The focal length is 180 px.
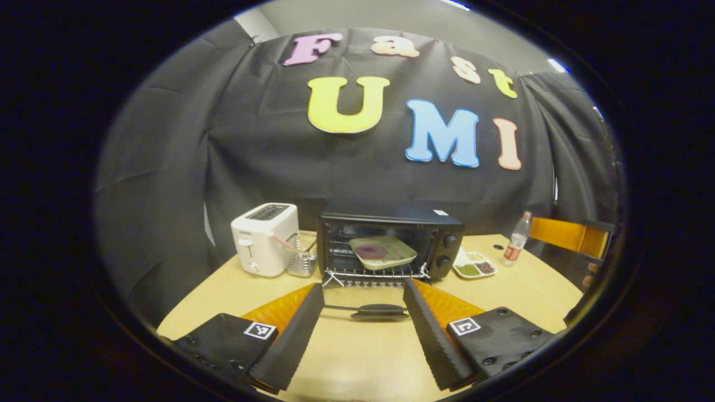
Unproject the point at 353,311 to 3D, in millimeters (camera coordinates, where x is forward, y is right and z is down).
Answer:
(328, -11, 268)

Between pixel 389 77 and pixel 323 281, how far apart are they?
93.0cm

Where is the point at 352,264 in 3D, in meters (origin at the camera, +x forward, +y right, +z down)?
(0.478, -0.017, 0.195)

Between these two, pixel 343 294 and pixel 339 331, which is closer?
pixel 339 331

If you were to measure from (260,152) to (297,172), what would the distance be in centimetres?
20.2

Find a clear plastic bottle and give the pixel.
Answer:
[516,239]

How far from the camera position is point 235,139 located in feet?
2.067

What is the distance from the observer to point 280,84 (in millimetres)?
598

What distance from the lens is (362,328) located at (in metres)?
0.277

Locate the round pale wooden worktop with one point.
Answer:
(519, 290)

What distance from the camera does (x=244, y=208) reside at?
28.58 inches

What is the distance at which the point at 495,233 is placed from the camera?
767 millimetres

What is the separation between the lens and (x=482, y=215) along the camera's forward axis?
0.746 metres

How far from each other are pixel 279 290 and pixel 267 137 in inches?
25.91

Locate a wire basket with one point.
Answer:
(302, 255)

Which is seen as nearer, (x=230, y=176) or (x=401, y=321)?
(x=401, y=321)

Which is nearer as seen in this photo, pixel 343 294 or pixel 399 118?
pixel 343 294

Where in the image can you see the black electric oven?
(391, 243)

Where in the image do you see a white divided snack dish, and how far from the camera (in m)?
(475, 265), 0.468 m

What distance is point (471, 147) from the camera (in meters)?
0.680

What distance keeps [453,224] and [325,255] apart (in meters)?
0.332

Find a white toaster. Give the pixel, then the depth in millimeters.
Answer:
(264, 239), 387 millimeters

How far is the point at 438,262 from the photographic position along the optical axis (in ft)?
1.302
